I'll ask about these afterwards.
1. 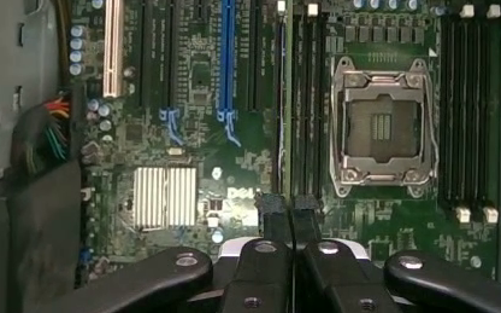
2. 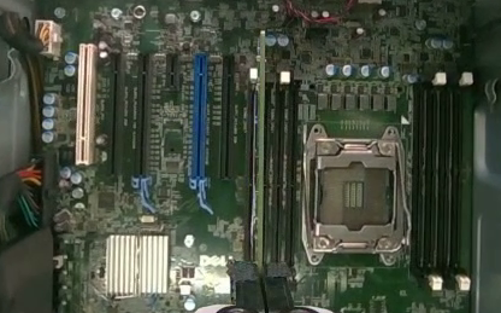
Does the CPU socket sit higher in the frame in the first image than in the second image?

yes

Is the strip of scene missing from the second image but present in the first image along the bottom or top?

bottom

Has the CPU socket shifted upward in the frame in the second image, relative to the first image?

no

